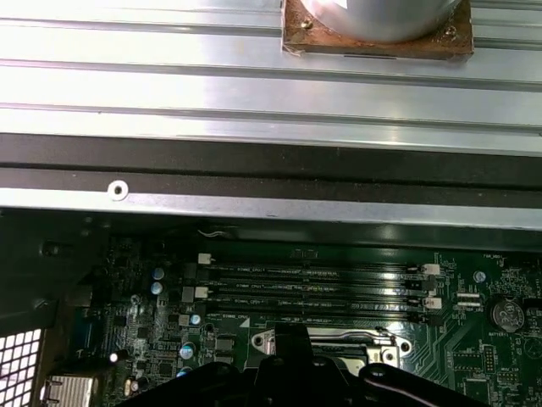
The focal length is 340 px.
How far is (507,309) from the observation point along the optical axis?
214mm

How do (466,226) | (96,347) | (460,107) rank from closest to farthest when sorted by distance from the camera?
(466,226) < (96,347) < (460,107)

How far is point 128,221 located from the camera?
17.6 centimetres

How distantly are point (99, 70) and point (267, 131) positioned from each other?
149mm

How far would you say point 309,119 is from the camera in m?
0.27

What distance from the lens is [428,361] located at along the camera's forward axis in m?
0.21

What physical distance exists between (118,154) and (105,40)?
259mm

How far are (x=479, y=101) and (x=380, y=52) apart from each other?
91mm

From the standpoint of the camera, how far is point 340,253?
22.5 cm

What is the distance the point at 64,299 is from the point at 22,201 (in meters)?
0.14

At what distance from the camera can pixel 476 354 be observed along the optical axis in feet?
0.70

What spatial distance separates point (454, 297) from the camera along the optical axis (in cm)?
22.1

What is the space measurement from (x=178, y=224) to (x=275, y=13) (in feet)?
0.69

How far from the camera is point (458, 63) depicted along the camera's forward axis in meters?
0.28

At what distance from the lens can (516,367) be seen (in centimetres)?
21.2

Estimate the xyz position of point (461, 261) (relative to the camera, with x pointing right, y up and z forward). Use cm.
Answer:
(12.9, -3.7, 22.6)

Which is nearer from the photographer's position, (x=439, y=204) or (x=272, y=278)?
(x=439, y=204)

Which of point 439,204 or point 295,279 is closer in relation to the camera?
point 439,204

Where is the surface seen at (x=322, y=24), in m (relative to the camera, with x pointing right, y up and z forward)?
(0.042, 0.152, 0.275)

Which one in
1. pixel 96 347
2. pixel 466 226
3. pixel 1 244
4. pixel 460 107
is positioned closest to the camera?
pixel 466 226

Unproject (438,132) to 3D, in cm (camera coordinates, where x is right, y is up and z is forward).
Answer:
(13.4, 6.0, 26.8)

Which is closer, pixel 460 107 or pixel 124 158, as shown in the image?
pixel 124 158

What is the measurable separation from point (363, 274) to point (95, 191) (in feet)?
0.59
